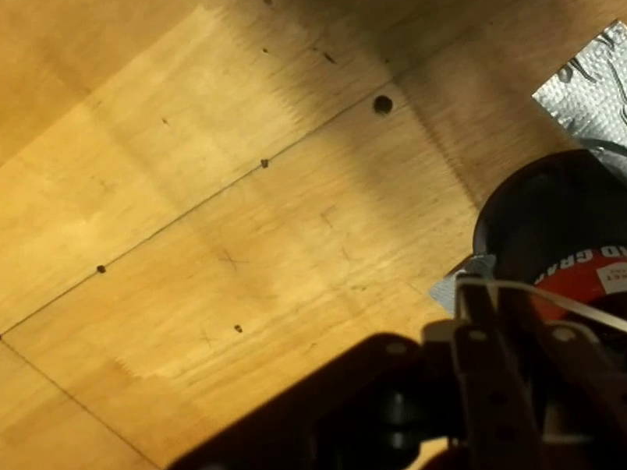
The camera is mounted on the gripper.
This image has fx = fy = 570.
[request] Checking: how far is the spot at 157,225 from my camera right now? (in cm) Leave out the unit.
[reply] 33.8
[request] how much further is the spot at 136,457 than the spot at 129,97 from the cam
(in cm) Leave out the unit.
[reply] 15.8
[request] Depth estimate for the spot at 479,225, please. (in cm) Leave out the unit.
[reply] 29.2
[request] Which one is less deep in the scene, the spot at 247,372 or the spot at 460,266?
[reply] spot at 460,266
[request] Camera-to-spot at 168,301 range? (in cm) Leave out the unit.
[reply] 36.7
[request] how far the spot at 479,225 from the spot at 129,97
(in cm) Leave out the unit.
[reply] 18.9
